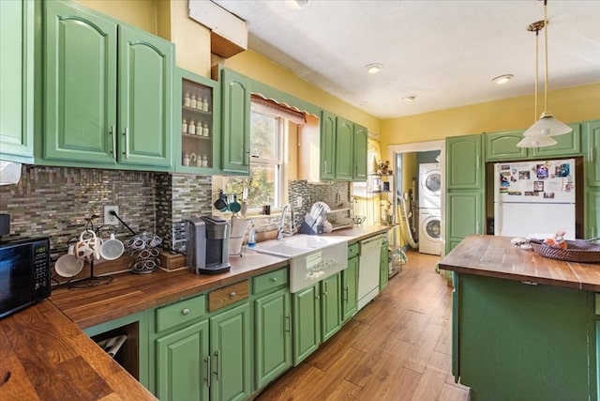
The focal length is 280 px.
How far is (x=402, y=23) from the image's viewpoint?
6.78ft

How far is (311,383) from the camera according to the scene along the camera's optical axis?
190 cm

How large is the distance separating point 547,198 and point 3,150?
427 cm

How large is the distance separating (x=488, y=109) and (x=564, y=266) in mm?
2959

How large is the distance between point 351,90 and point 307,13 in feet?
5.36

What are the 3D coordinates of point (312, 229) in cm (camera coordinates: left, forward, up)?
(-13, 288, -30)

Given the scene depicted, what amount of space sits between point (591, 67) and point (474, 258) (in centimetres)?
266

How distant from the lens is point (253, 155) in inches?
101

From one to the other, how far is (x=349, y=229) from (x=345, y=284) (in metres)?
0.91

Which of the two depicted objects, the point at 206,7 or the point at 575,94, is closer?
the point at 206,7

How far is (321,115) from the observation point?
2799mm

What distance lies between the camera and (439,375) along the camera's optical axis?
6.53ft

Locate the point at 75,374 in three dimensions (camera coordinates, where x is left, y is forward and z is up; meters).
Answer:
(0.55, 0.69, -0.42)

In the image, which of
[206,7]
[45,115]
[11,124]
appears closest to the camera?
[11,124]

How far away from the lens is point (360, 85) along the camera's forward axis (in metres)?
3.30

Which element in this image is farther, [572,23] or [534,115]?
[534,115]

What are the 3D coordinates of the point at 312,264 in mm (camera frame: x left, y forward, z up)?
(-93, 2068, -469)

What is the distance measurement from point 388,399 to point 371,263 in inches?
56.6

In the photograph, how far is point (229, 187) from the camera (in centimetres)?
230

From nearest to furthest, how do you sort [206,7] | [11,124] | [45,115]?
[11,124]
[45,115]
[206,7]

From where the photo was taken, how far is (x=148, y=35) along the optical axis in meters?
1.46

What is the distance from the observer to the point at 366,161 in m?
3.67

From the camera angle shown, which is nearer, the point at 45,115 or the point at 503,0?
the point at 45,115
